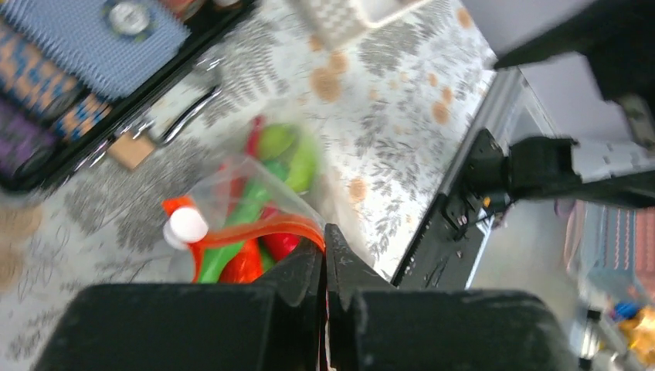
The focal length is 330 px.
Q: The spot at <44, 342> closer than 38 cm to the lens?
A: Yes.
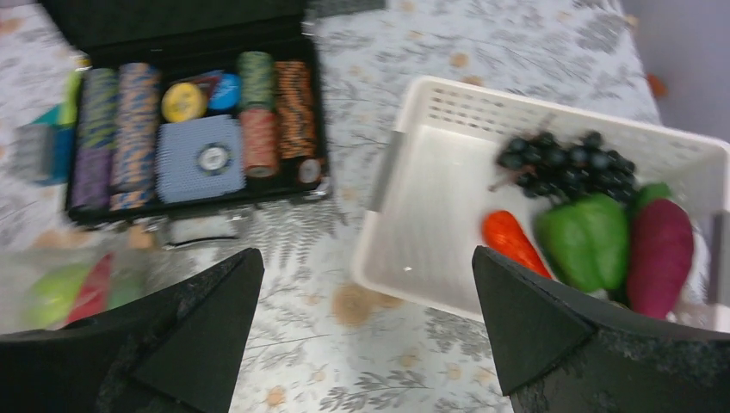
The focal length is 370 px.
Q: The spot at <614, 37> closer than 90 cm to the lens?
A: Yes.
